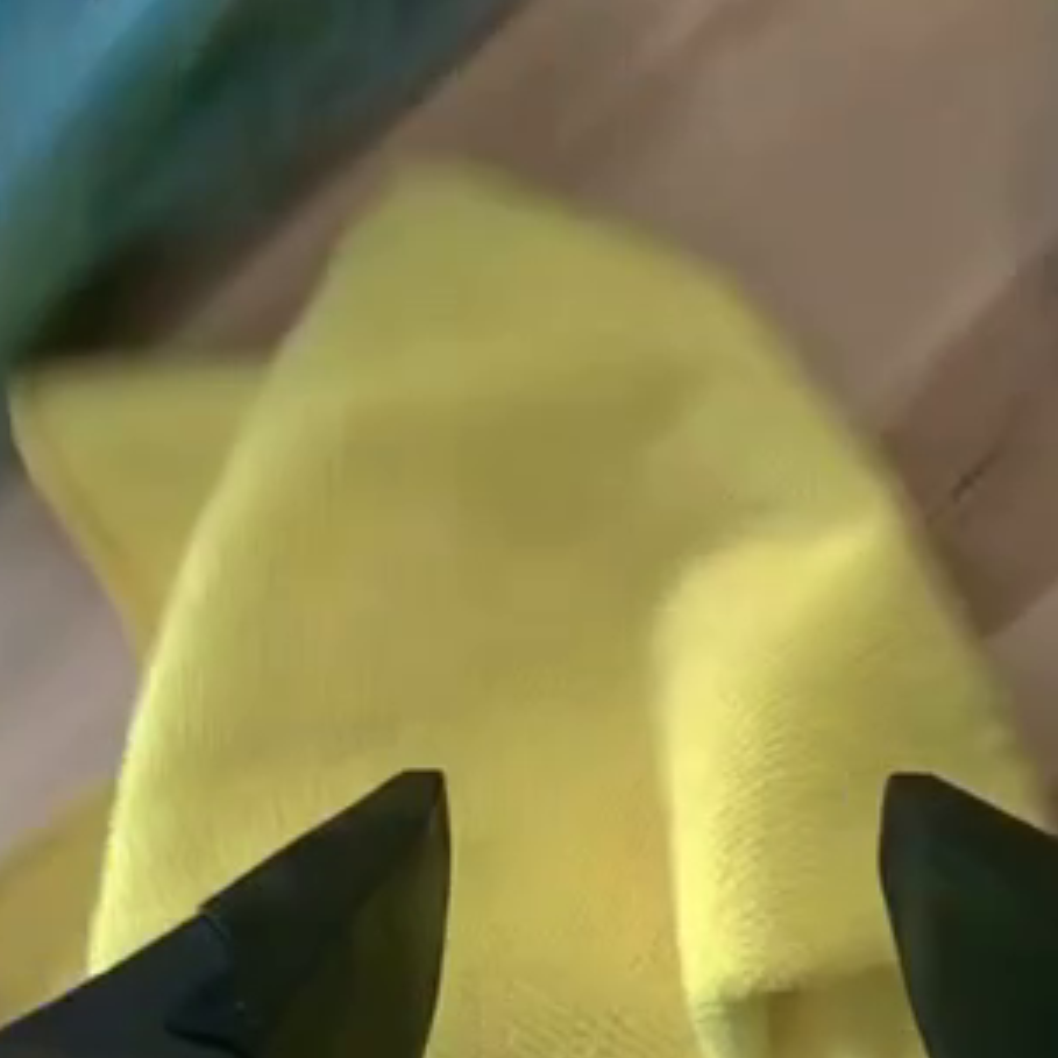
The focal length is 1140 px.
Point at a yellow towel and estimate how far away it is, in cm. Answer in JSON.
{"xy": [570, 661], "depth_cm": 17.6}
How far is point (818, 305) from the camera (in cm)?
19.5
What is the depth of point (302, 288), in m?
0.208
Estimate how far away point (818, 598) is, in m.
0.167
